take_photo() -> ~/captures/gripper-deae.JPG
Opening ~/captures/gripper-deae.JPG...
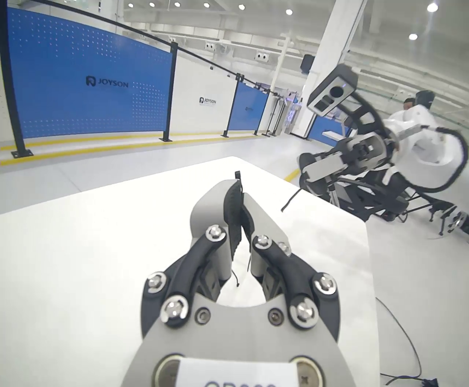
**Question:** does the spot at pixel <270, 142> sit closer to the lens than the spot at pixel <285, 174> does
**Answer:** no

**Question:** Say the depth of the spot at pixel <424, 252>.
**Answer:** Around 1.78 m.

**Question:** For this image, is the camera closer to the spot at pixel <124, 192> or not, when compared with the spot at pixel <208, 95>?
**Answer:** yes

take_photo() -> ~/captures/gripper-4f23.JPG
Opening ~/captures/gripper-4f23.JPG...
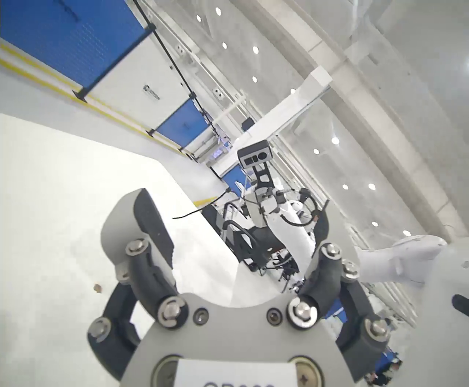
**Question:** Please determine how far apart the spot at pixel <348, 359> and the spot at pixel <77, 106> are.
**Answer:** I get 2.60 m.

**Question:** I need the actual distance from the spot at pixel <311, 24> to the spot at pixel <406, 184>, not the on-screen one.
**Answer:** About 3.78 m.

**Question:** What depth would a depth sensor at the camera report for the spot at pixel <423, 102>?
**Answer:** The camera is 2.48 m from the spot at pixel <423, 102>.

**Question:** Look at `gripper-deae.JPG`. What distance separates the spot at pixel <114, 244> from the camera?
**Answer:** About 0.28 m from the camera.

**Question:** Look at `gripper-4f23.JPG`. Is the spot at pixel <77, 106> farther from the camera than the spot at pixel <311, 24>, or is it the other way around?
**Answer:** The spot at pixel <311, 24> lies farther out.

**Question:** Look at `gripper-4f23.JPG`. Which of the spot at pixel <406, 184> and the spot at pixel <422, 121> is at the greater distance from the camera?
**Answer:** The spot at pixel <406, 184> lies farther out.

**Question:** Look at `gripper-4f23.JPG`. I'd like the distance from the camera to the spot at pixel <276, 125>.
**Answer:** It's about 3.79 m away.

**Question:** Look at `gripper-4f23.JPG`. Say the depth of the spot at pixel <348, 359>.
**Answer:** It's about 0.05 m away.

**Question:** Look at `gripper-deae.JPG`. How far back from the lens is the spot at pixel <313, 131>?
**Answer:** That's 4.54 m.

